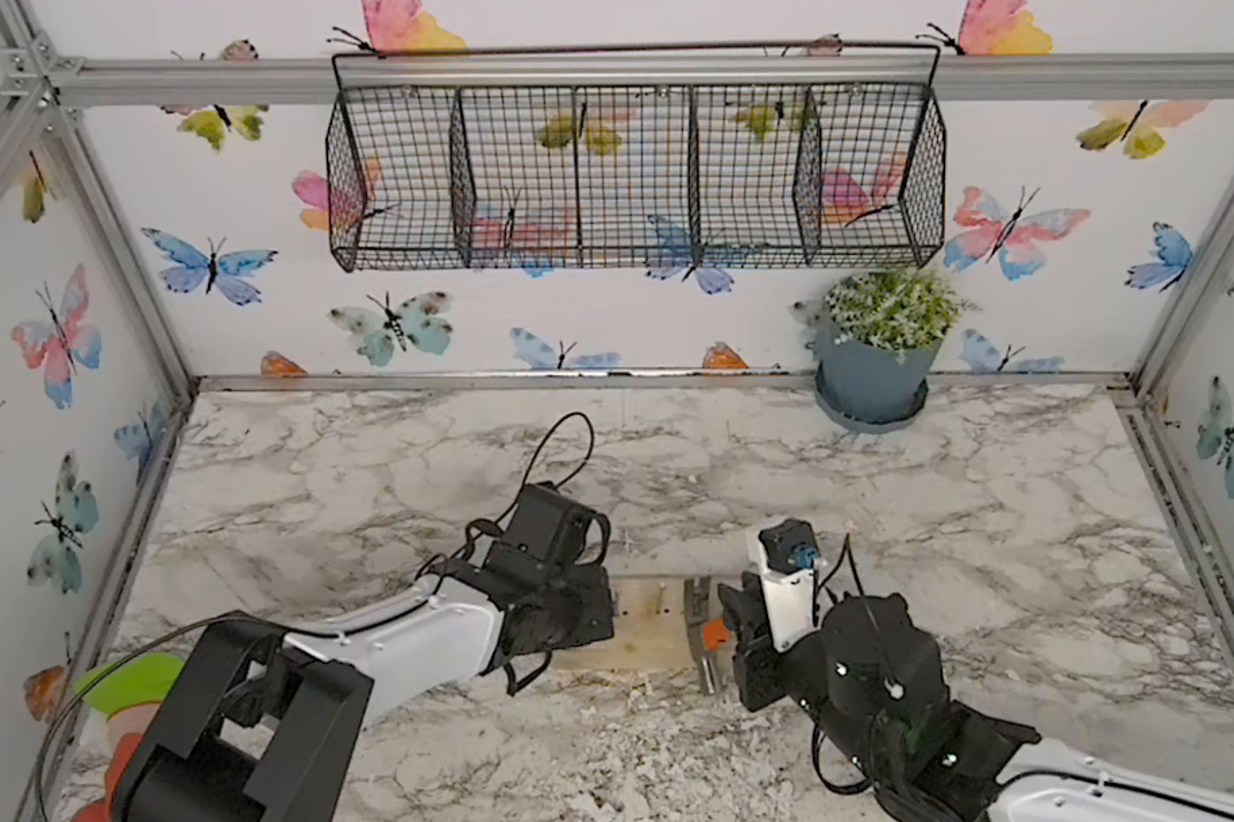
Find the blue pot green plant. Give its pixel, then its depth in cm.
(897, 319), 107.2 cm
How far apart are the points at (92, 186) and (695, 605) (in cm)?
73.4
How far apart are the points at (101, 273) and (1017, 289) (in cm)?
101.5
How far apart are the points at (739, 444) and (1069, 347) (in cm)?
43.5
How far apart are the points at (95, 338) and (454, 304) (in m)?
0.39
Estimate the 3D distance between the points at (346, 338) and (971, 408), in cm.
75.5
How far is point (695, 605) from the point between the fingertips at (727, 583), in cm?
13.2
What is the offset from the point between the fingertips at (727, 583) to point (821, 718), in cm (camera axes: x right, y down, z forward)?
5.1, 7.9, -13.0
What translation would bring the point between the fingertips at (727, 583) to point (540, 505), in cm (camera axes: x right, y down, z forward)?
-14.8, -6.5, -5.2
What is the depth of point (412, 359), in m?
1.26
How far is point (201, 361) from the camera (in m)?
1.26
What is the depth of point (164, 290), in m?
1.16
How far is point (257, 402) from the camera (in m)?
1.23
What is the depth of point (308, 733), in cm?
49.8
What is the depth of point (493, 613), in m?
0.68
